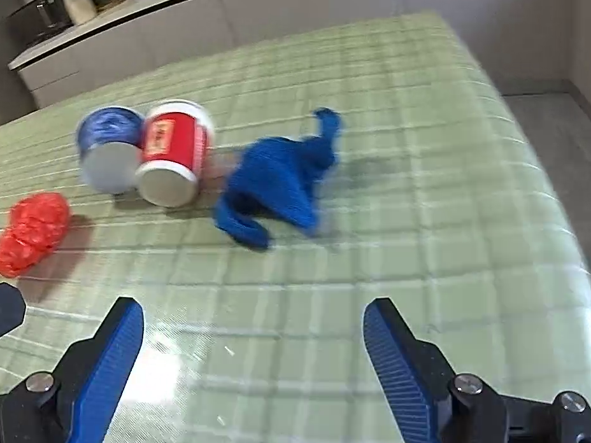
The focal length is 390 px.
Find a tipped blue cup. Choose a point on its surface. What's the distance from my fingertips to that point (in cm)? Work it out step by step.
Where the fingertips would meet: pixel (255, 309), depth ≈ 12.9 cm
Tipped blue cup: pixel (108, 146), depth ≈ 33.3 cm
Forward = object depth - fingertip depth = 33.3 - 12.9 = 20.4 cm
Right of the fingertips ≈ -13.0 cm
Down from the fingertips ≈ -8.7 cm
Distance = sqrt(forward^2 + right^2 + down^2) = sqrt(20.4^2 + (-13.0)^2 + (-8.7)^2) = 25.7 cm
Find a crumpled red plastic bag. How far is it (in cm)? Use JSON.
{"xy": [32, 232], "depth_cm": 30.9}
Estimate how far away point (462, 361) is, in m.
0.174
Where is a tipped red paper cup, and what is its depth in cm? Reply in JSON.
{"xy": [175, 155], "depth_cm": 31.0}
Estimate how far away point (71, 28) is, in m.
1.744
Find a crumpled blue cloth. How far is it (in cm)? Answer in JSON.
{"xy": [283, 177], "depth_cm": 27.0}
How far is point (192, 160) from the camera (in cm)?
31.7
